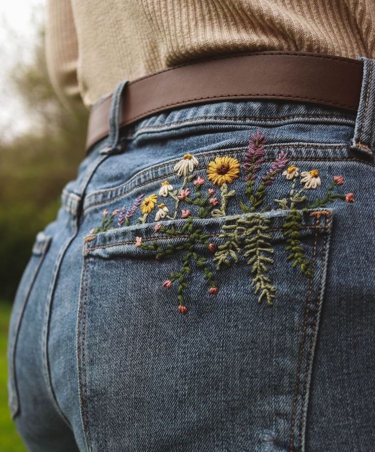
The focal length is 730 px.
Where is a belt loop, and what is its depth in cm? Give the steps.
Position in the image: (115, 119)
Edge pixels: (110, 153), (121, 81)
Apparent size = √((121 - 110)² + (153 - 81)²) = 73 px
Actual size ≈ 5.2 cm
Distance = focal length × actual size / apparent size = 730 × 5.2 / 73 = 52.0 cm
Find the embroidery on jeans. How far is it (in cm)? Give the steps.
Position in the image: (237, 226)
Edge pixels: (92, 232), (353, 194)
Apparent size = √((353 - 92)² + (232 - 194)²) = 264 px
Actual size ≈ 15.6 cm
Distance = focal length × actual size / apparent size = 730 × 15.6 / 264 = 43.1 cm
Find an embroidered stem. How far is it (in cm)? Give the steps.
Position in the image: (295, 242)
Edge pixels: (289, 214), (302, 274)
Apparent size = √((302 - 289)² + (274 - 214)²) = 61 px
Actual size ≈ 3.5 cm
Distance = focal length × actual size / apparent size = 730 × 3.5 / 61 = 41.9 cm
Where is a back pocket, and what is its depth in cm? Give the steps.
Position in the image: (20, 309)
Edge pixels: (12, 417), (38, 233)
Apparent size = √((38 - 12)² + (417 - 233)²) = 186 px
Actual size ≈ 14.6 cm
Distance = focal length × actual size / apparent size = 730 × 14.6 / 186 = 57.3 cm
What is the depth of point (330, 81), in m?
0.448
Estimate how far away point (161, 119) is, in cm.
48.8
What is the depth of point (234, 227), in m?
0.426
